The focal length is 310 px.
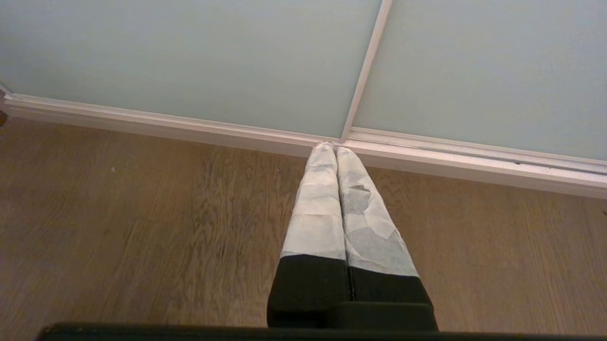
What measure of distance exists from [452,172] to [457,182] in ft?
0.155

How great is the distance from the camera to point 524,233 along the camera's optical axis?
79.4cm

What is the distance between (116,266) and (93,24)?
49.7 centimetres

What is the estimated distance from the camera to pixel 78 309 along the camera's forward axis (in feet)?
2.083

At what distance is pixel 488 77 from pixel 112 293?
2.829 ft

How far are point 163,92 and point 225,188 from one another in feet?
0.873

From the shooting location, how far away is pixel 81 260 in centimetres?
67.8

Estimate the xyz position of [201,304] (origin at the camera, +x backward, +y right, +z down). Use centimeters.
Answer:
(-65.8, -22.7, 28.6)

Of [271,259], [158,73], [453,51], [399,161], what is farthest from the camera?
[399,161]

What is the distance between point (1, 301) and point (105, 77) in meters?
0.517

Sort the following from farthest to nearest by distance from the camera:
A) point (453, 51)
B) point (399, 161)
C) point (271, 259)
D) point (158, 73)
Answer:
1. point (399, 161)
2. point (271, 259)
3. point (158, 73)
4. point (453, 51)

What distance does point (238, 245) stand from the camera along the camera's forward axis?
71.9 cm

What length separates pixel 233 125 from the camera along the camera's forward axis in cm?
77.2

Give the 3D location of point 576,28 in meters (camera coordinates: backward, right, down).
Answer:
(-0.439, 0.394, -0.210)

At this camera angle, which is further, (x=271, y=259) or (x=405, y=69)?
(x=271, y=259)

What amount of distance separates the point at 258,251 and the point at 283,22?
1.608 feet

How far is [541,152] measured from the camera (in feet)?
2.334

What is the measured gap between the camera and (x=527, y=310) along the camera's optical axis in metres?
0.716

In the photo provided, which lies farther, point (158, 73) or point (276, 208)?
point (276, 208)

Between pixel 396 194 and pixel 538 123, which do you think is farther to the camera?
pixel 396 194

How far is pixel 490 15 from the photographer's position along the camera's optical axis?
0.429 meters

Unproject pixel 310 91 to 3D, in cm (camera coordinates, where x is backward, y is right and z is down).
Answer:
(-61.1, 0.9, -16.3)

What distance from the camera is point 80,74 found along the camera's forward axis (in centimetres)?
65.6
